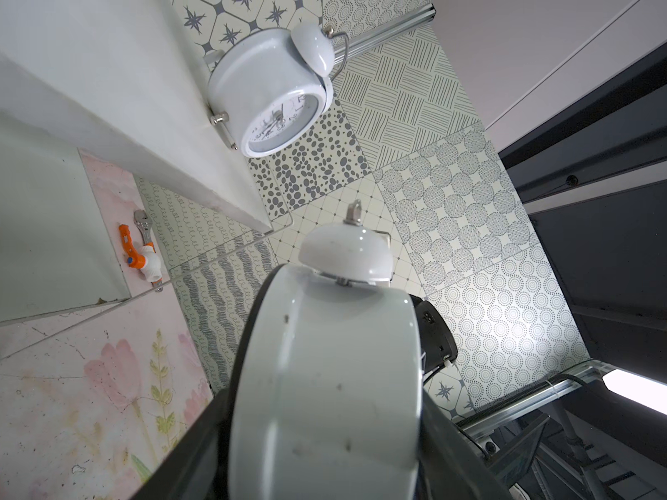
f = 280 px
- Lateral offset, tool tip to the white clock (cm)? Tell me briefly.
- 3.1 cm to the left, roughly.
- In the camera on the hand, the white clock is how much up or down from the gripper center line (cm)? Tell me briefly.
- About 8.9 cm up.
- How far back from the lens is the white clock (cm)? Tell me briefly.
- About 19.0 cm from the camera.
